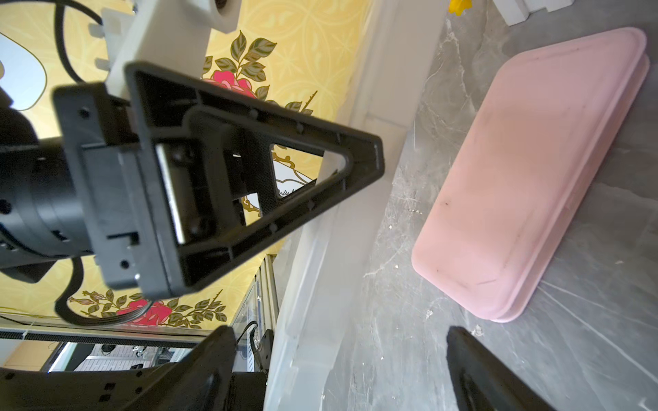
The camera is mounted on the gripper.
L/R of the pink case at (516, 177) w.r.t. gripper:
Right
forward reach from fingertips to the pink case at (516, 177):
4.0 in
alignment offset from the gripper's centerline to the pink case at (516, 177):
5.3 in right, then 1.1 in up
